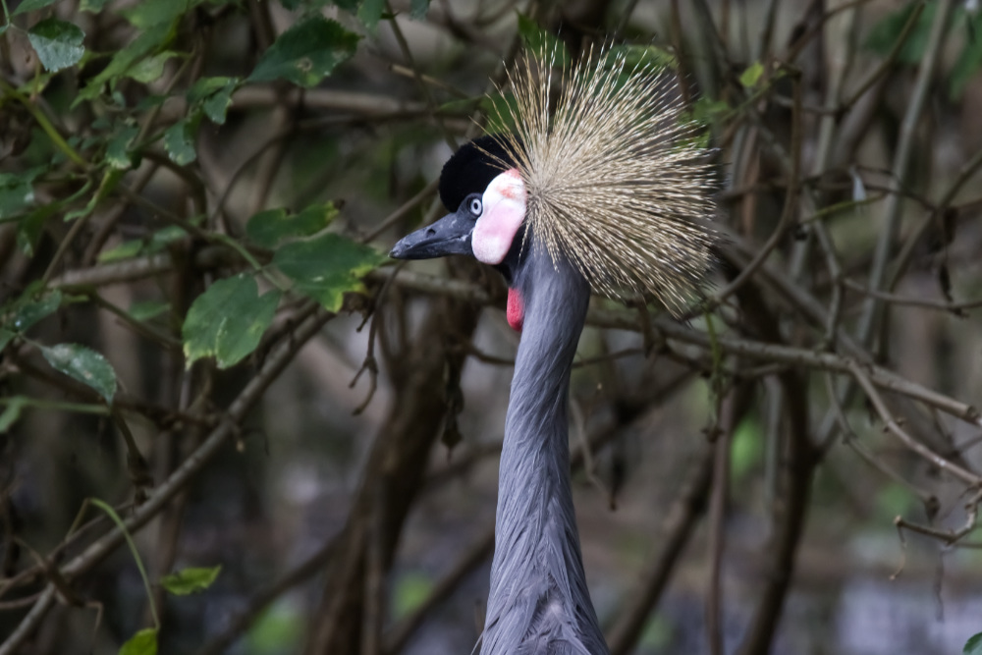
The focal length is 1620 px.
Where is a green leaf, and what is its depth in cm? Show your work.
Pixel: (306, 52)
Edges: (248, 78), (356, 34)
Size in the image = √((356 - 248)² + (78 - 34)²) = 117 px
True size ≈ 7.3 cm
Depth = focal length × true size / size in the image = 1620 × 7.3 / 117 = 101.1 cm
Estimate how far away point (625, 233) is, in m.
0.99
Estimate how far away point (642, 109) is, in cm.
100.7
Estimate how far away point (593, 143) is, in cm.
99.9
